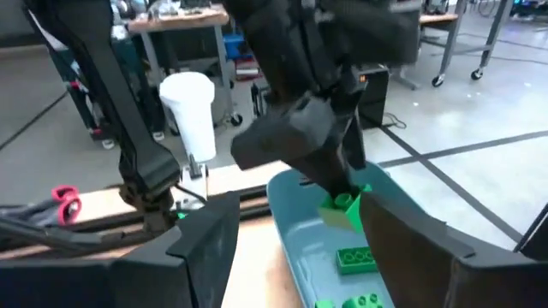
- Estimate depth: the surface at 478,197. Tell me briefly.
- The camera depth at the surface at 478,197 is 171 cm.
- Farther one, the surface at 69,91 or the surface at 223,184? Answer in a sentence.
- In terms of distance to the camera, between the surface at 69,91 and the surface at 223,184 the larger belongs to the surface at 69,91.
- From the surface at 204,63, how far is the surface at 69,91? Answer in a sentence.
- Measured in 3D, the distance from the surface at 204,63 to the surface at 69,91 is 126 cm.
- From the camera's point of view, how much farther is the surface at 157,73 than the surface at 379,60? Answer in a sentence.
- The distance from the camera to the surface at 157,73 exceeds that to the surface at 379,60 by 214 cm.
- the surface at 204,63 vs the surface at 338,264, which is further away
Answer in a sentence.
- In this photo, of the surface at 204,63 and the surface at 338,264, the more distant one is the surface at 204,63.
